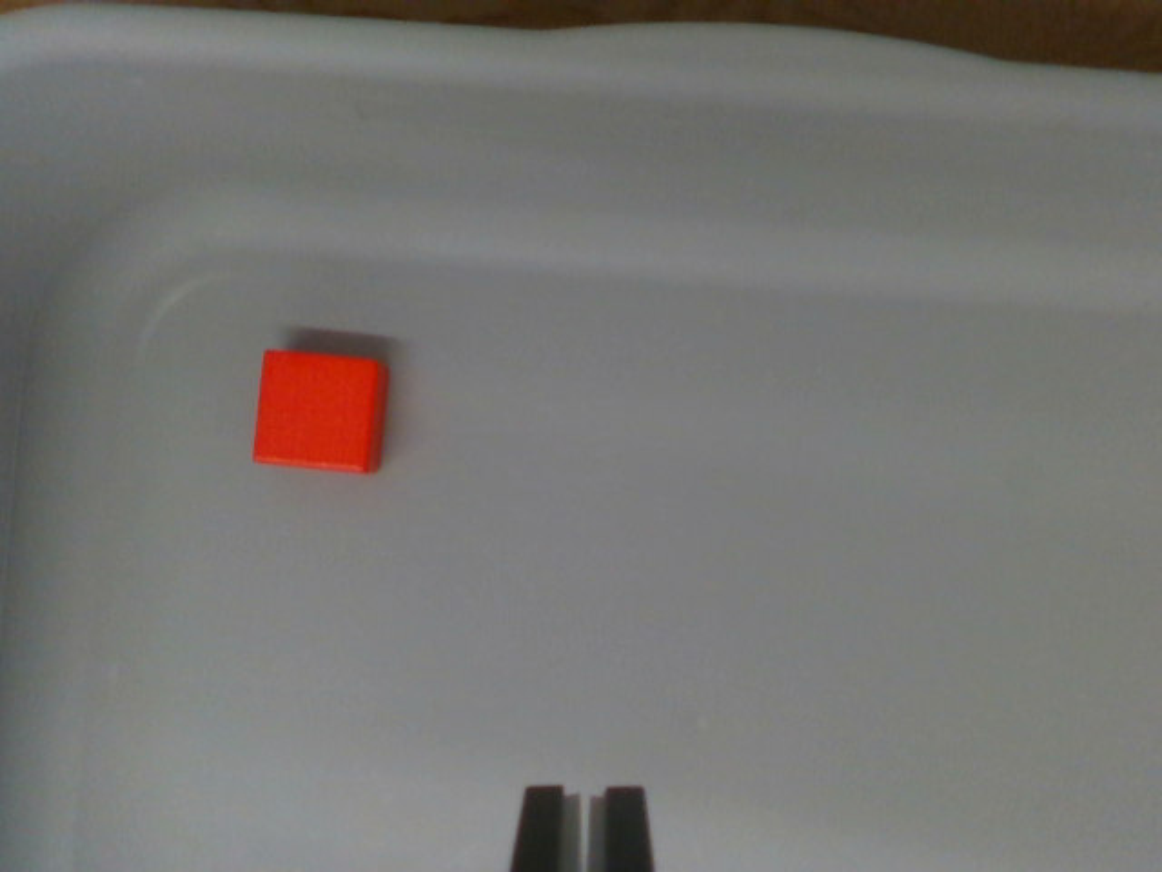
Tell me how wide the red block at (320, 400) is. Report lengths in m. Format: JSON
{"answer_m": 0.048}
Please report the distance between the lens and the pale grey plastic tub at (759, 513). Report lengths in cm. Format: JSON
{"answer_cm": 44.6}
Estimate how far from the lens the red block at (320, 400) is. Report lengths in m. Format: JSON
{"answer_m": 0.429}
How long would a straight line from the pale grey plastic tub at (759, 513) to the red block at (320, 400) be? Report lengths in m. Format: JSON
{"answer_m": 0.179}
